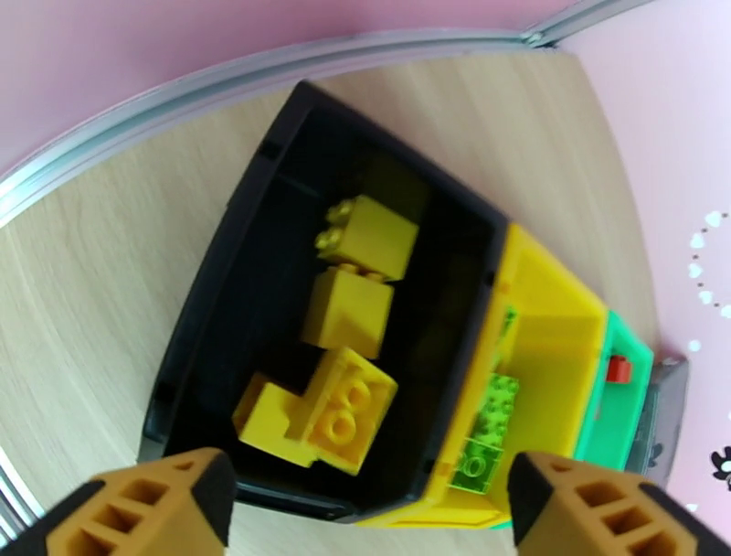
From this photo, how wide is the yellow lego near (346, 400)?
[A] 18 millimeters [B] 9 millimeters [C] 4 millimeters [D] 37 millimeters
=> [D] 37 millimeters
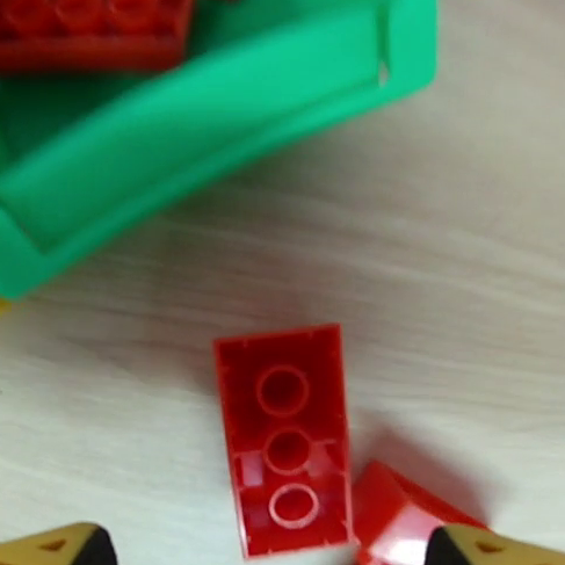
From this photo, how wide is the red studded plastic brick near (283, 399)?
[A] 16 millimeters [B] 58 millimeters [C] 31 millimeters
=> [C] 31 millimeters
